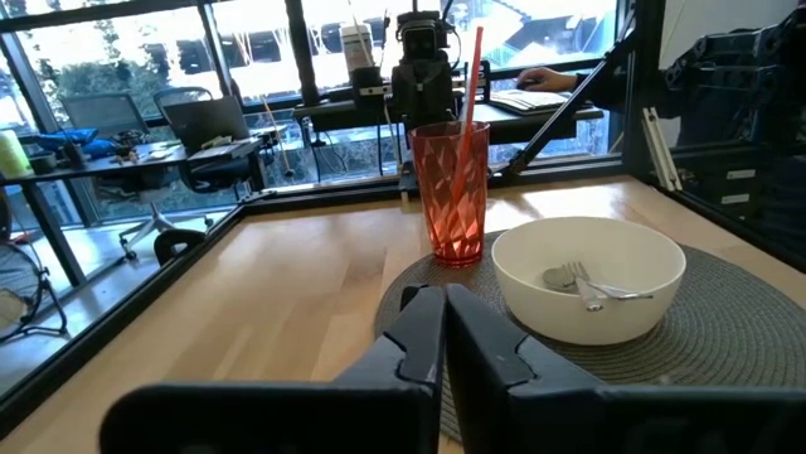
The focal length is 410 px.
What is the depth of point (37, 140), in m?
2.06
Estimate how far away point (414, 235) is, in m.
0.59
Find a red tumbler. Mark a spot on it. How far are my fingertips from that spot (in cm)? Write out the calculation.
Where the fingertips would meet: pixel (444, 302), depth ~ 11.0 cm
Red tumbler: pixel (455, 213), depth ~ 45.4 cm
Ahead = object depth - fingertip depth = 45.4 - 11.0 = 34.4 cm
Right of the fingertips ~ 4.4 cm
Down from the fingertips ~ -3.8 cm
Distance = sqrt(ahead**2 + right**2 + down**2) = sqrt(34.4**2 + 4.4**2 + (-3.8)**2) = 34.9 cm
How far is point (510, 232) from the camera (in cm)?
40.8
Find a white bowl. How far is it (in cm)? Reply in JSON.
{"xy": [634, 260], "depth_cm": 37.6}
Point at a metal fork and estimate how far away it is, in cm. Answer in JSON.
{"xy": [595, 307], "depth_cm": 28.1}
